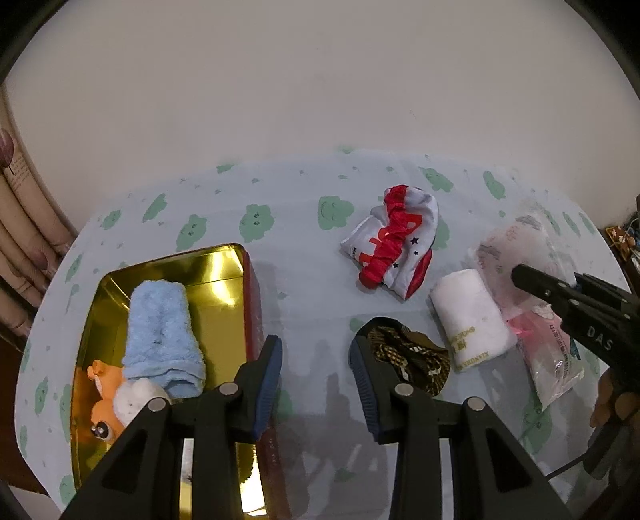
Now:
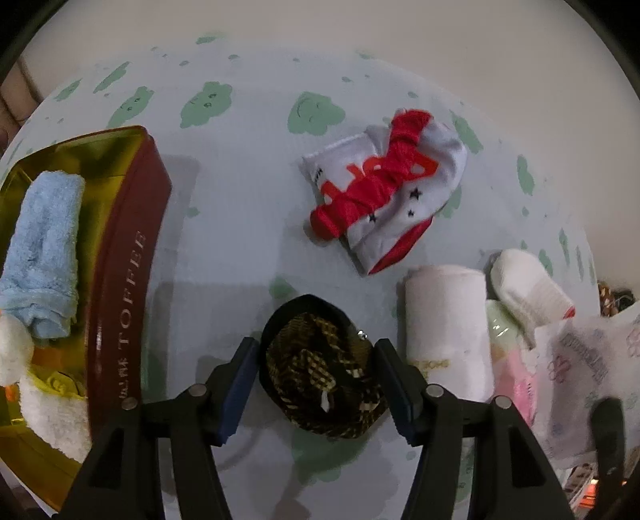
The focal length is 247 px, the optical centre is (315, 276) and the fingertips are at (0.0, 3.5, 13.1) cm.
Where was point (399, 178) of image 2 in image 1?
[402, 235]
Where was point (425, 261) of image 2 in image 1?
[437, 280]
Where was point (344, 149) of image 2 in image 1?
[363, 230]
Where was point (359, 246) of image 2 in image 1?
[393, 285]
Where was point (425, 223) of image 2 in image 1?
[426, 255]
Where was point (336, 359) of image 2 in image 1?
[401, 344]
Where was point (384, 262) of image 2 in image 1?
[411, 288]
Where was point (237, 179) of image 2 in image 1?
[303, 269]
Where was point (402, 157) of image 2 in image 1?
[399, 222]
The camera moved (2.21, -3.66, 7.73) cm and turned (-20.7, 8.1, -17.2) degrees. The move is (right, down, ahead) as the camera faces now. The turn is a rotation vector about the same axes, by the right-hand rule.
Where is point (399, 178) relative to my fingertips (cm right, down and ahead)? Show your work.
In image 1: (402, 235)
Lens distortion: too large to triangulate
Depth ≈ 13.7 cm
Right of the camera ≈ 5.2 cm
Down from the camera ≈ -6.0 cm
From the fingertips = (right, down, depth) − fingertips = (5.2, -6.0, 13.7) − (0.0, 3.5, 13.1) = (5.2, -9.5, 0.6) cm
Is that point where the fingertips would close? no
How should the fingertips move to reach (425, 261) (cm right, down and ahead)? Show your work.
In image 1: (437, 280)
Lens distortion: too large to triangulate
Depth ≈ 15.9 cm
Right of the camera ≈ 7.6 cm
Down from the camera ≈ -1.0 cm
From the fingertips = (right, down, depth) − fingertips = (7.6, -1.0, 15.9) − (0.0, 3.5, 13.1) = (7.6, -4.5, 2.8) cm
Is that point where the fingertips would close? no
